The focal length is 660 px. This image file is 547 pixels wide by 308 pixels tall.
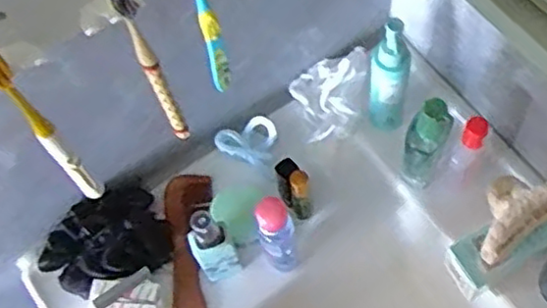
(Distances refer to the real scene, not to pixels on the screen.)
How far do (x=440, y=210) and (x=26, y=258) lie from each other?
1.400ft

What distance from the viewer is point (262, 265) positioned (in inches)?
26.73

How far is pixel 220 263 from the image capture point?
2.099 ft

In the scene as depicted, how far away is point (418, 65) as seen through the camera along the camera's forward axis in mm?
743

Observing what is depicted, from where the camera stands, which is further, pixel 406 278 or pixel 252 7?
pixel 406 278

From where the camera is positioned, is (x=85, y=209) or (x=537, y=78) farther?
(x=85, y=209)

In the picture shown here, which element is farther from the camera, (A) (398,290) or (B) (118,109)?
(A) (398,290)

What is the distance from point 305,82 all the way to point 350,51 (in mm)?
64

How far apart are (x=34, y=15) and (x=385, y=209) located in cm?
43.6

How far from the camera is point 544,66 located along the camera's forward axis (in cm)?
56.6

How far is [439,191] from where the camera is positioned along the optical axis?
69.1 centimetres

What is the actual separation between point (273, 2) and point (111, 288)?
314 mm

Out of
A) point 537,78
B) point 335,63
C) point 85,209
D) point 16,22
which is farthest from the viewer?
point 335,63

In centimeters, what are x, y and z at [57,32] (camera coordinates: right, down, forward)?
(-12.8, -7.3, 42.1)

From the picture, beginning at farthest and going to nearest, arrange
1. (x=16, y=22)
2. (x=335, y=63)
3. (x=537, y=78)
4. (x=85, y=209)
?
(x=335, y=63) → (x=85, y=209) → (x=537, y=78) → (x=16, y=22)

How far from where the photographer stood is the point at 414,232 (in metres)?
0.728

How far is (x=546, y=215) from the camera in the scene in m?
0.603

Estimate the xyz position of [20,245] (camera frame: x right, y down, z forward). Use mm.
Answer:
(-242, 89, 682)

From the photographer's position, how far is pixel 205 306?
66.5 cm

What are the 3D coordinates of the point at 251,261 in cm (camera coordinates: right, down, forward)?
(-2.1, 11.1, 68.4)

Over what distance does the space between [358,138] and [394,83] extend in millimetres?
101

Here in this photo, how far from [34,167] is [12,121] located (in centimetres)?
6.3

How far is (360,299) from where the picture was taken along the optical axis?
2.376ft
